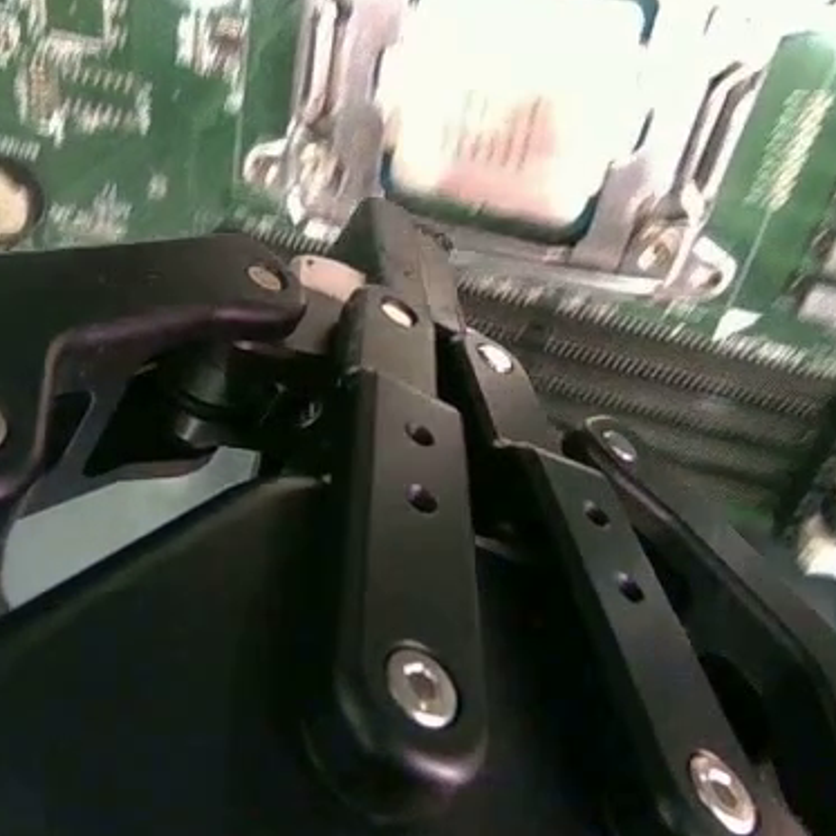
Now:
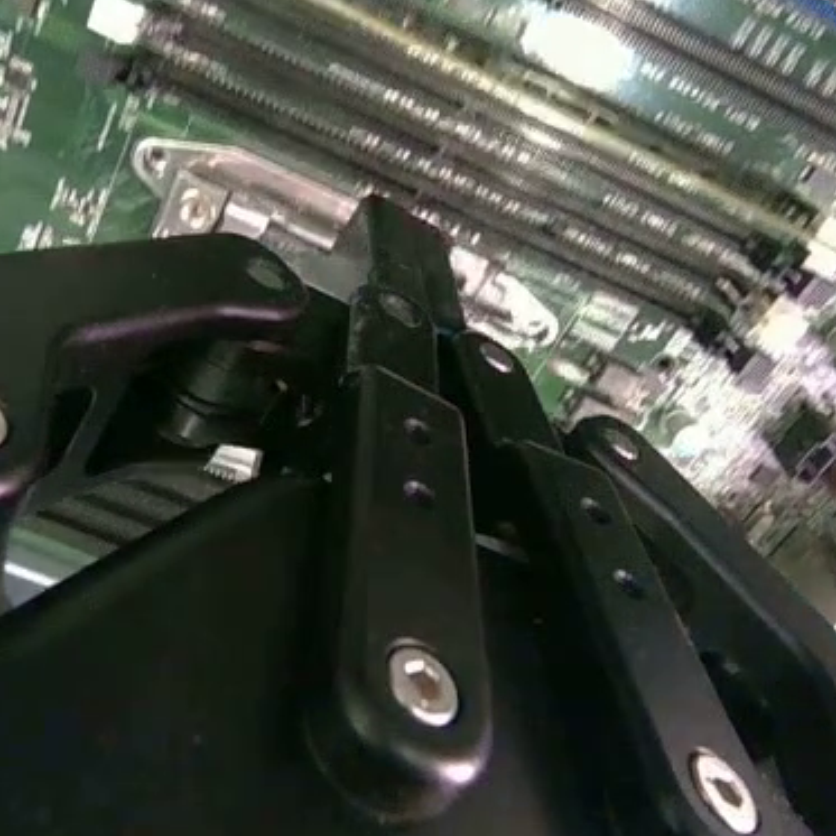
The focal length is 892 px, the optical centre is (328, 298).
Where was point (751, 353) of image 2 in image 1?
out of view
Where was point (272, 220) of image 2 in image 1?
out of view
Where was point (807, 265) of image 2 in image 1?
out of view
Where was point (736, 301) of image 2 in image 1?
out of view
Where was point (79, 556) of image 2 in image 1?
hidden
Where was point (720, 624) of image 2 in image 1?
on the gripper
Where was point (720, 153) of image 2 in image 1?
out of view
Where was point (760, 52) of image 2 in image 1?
out of view
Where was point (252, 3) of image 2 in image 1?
out of view
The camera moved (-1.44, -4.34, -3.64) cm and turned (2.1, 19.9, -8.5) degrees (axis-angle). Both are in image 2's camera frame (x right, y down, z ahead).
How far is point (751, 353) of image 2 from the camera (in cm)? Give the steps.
Match in image 1: out of view, so can't triangulate
Depth ~ 18.7 cm
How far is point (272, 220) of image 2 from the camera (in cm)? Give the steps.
Match in image 1: out of view, so can't triangulate
Depth ~ 19.3 cm
